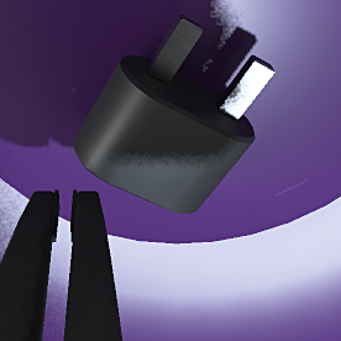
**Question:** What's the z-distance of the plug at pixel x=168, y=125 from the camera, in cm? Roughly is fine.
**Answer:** Roughly 13 centimetres

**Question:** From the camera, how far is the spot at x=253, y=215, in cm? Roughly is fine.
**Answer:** Roughly 18 centimetres

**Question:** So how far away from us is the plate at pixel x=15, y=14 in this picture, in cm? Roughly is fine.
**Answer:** Roughly 13 centimetres

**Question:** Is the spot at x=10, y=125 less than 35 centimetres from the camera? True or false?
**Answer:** True

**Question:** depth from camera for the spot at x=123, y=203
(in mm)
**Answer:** Roughly 170 millimetres

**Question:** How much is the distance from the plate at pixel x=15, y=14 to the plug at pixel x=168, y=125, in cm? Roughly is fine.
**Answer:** Roughly 5 centimetres

